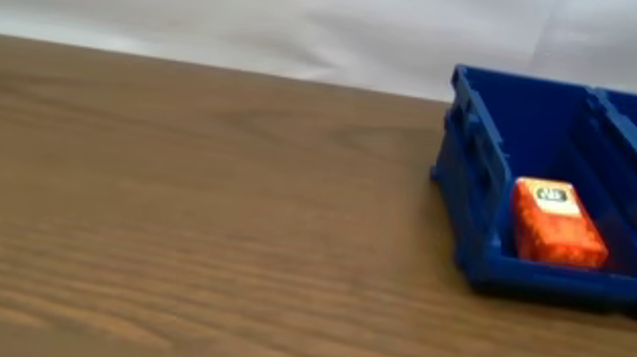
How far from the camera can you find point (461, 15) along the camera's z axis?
576 millimetres

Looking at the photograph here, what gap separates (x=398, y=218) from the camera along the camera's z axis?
0.452 m

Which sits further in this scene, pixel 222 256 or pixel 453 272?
pixel 453 272

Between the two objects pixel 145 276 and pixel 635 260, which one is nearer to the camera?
pixel 145 276

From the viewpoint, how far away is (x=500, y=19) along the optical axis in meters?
0.577

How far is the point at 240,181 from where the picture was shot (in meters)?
0.452

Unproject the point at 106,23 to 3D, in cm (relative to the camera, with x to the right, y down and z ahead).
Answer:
(-19.1, -14.0, 57.3)

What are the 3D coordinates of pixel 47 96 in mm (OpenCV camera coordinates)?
(-217, -66, 503)

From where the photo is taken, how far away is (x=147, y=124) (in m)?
0.495

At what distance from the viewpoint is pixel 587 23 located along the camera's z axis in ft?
1.911

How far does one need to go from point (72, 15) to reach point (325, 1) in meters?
0.226

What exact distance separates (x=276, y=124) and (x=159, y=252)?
192 millimetres

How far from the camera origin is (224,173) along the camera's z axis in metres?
0.458

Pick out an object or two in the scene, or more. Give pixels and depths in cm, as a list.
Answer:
- tray [483,199]: 39.2 cm

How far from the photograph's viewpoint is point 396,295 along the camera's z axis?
384 mm

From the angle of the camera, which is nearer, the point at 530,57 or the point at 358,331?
the point at 358,331

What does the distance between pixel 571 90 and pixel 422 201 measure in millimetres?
126

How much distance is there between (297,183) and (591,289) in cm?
19.2
